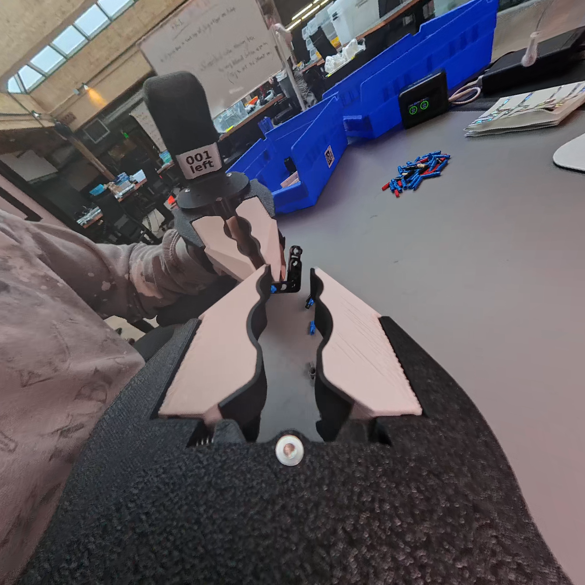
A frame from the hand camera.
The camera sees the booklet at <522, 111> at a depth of 30.0 cm.
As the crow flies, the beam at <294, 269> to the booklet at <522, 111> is 37.3 cm.
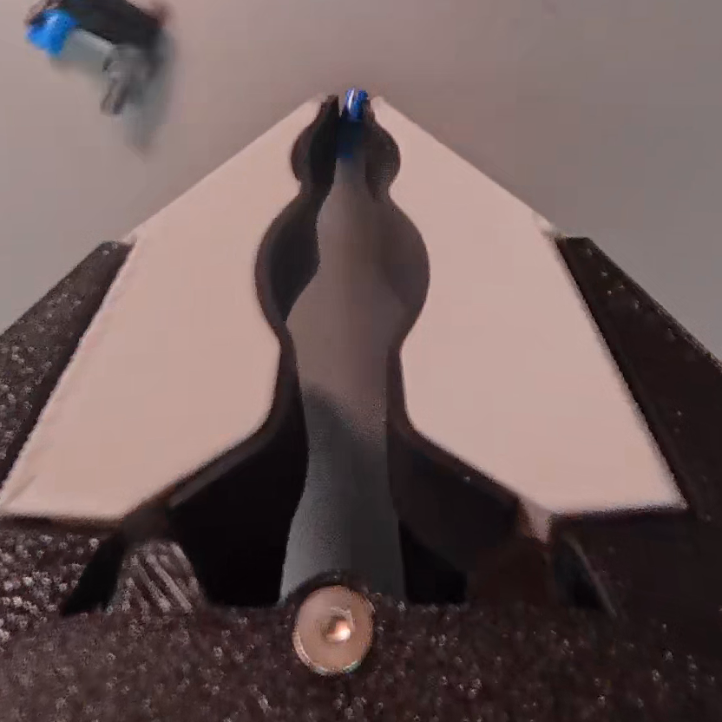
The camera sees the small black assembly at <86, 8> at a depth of 13.3 cm.
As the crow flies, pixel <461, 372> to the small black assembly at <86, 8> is 11.4 cm.
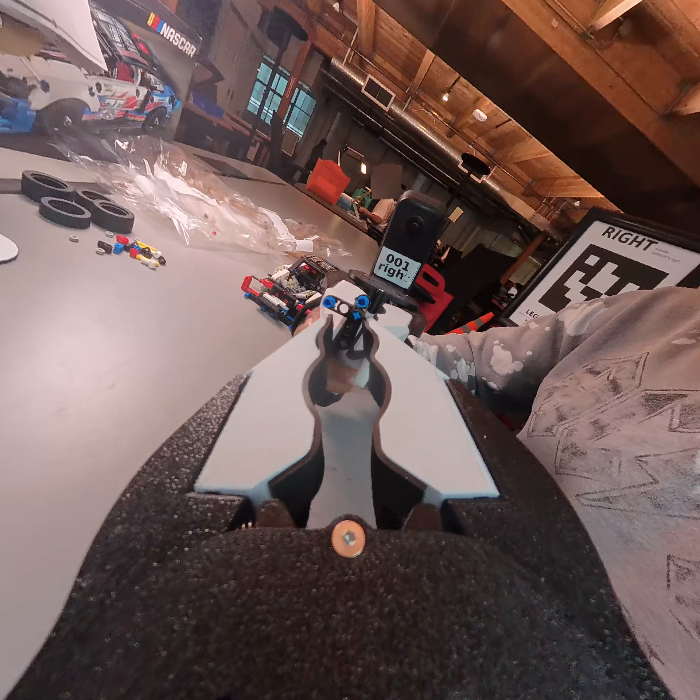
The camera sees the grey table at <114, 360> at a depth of 23.3 cm.
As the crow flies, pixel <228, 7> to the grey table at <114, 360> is 618.3 cm.
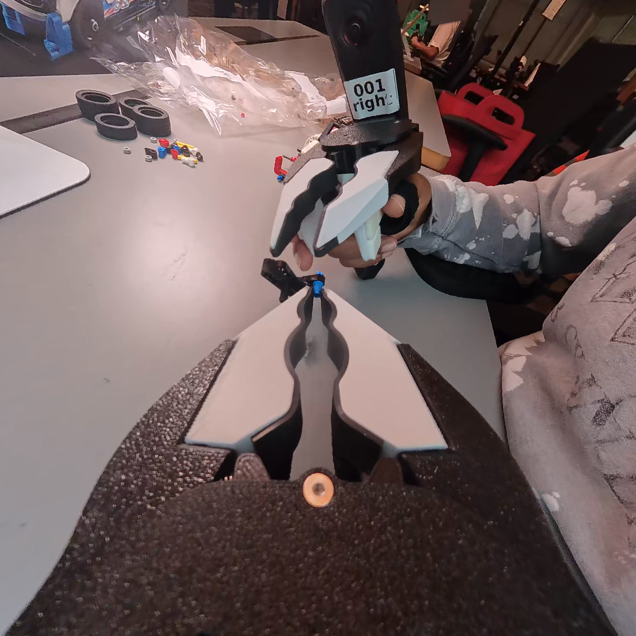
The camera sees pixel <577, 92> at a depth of 90.0 cm.
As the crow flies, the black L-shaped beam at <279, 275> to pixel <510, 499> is 12.0 cm.
